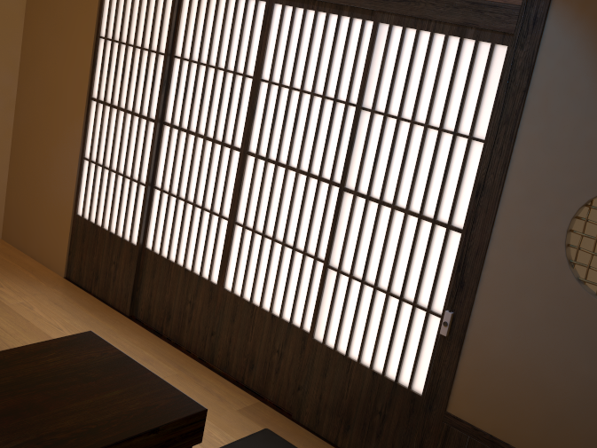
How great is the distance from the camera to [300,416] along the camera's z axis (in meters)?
3.90

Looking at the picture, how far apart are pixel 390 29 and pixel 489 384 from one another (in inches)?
60.5

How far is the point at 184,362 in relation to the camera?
169 inches

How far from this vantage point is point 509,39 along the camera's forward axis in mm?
3047

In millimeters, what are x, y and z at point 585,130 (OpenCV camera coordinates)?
(1039, -339, 2886)

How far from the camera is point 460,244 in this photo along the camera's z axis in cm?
326

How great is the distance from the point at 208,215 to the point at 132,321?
6.59 ft

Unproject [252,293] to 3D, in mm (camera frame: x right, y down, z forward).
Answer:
(-240, 358, 4086)

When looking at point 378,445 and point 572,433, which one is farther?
point 378,445

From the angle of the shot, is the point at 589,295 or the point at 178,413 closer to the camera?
the point at 178,413

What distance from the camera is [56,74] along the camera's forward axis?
16.3 ft

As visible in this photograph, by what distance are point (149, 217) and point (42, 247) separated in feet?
3.60

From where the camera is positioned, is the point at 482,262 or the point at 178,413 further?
the point at 482,262

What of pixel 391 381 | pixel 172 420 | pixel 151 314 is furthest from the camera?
pixel 151 314

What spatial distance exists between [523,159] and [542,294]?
20.4 inches

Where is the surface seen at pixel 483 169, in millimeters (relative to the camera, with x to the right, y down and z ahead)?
(734, -216, 3142)

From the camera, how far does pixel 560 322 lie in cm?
301

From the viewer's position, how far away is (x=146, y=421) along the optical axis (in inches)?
71.9

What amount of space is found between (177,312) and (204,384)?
54 cm

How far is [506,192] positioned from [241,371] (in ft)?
5.90

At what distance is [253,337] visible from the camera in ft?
13.5

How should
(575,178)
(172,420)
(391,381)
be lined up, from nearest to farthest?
1. (172,420)
2. (575,178)
3. (391,381)

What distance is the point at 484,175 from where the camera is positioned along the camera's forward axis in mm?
3143
